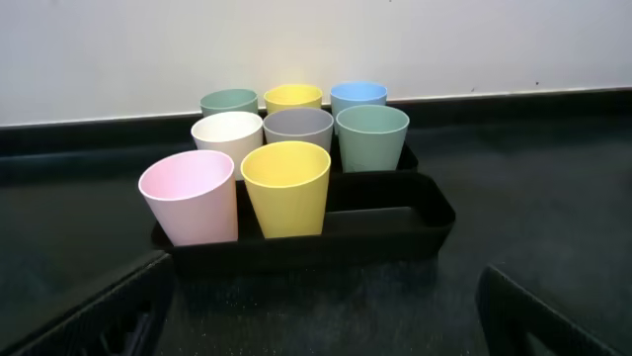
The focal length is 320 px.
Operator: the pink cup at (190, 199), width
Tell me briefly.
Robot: About 0.066m, judging by the image.
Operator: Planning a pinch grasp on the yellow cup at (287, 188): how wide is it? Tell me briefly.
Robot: Around 0.063m across.
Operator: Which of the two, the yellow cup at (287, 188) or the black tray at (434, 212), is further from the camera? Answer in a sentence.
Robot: The black tray is deeper.
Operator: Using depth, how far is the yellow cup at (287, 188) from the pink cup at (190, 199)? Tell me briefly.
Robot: Straight line: 0.071m.
